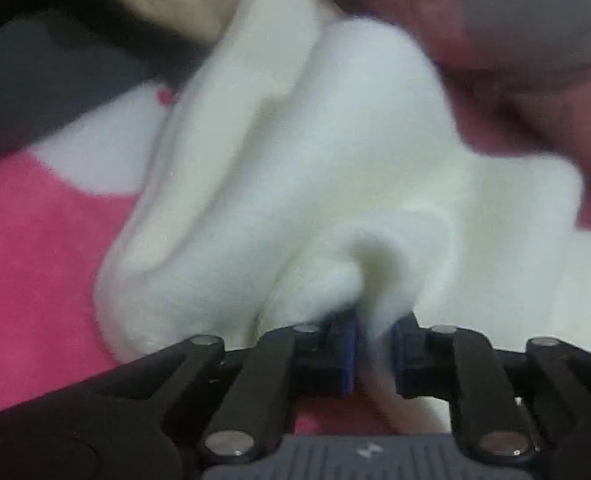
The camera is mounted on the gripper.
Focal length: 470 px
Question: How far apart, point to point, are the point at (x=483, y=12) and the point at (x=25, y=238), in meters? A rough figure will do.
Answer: I get 0.27 meters.

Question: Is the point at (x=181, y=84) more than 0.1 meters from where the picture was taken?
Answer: yes

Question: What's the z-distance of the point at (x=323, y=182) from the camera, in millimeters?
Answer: Approximately 135 millimeters.

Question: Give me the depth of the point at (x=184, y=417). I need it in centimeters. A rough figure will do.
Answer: Maybe 8 centimeters.

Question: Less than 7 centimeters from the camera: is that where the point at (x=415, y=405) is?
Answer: no

